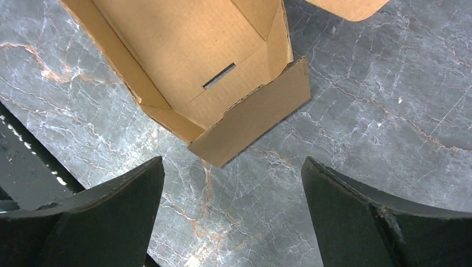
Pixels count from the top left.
Counting only the direction the gripper points, the box at (x=197, y=53) is ahead of the jaw tips by 3 inches.
Relative to the jaws, the side-to-side position of the box at (x=197, y=53) is 1 inch left.
